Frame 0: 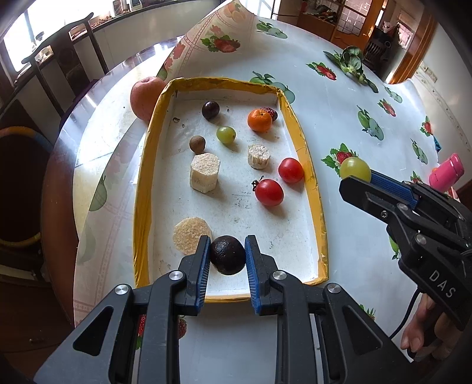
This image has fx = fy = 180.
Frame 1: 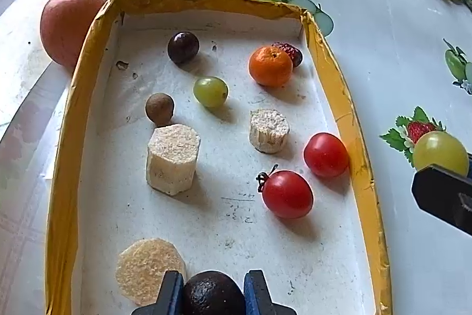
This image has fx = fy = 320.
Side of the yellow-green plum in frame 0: right.
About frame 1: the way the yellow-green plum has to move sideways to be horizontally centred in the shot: left.
